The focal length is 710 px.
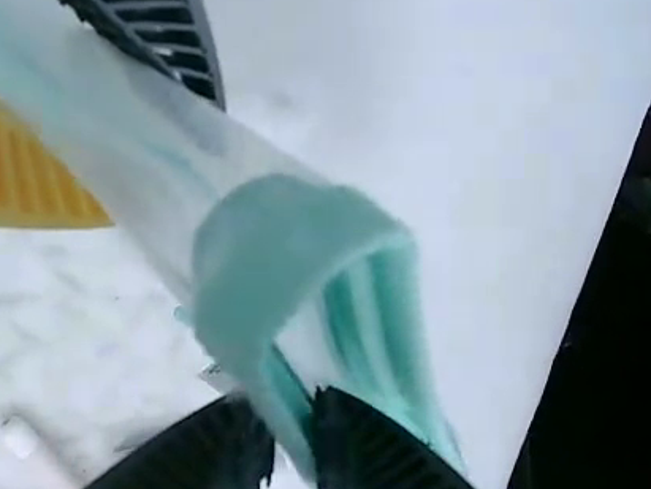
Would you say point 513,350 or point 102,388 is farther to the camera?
point 513,350

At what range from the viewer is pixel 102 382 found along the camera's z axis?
0.957 ft

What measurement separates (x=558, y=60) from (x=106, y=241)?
0.237 m

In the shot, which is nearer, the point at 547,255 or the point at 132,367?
the point at 132,367

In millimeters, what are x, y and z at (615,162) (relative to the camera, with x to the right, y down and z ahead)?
(159, -45, 400)

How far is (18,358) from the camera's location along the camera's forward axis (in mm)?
273

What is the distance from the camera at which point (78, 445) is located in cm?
29.5

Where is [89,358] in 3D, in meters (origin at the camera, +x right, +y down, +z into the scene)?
(-0.096, 0.046, 0.286)

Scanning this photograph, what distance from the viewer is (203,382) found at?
0.314 metres

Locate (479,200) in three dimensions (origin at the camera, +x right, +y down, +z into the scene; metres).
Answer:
(0.077, -0.022, 0.362)

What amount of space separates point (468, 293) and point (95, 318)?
0.621 ft

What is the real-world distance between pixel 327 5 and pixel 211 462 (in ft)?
0.762

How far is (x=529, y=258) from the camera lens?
1.274 ft

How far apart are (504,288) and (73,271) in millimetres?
223

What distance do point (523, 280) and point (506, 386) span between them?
6.3 cm

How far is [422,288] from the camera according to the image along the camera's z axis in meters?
0.359

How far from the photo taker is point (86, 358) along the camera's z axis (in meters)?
0.286

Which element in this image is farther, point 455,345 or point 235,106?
point 455,345

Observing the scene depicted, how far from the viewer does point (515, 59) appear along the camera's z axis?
35.1 cm

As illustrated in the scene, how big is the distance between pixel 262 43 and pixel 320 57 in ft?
0.089

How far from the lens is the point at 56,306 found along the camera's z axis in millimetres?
275
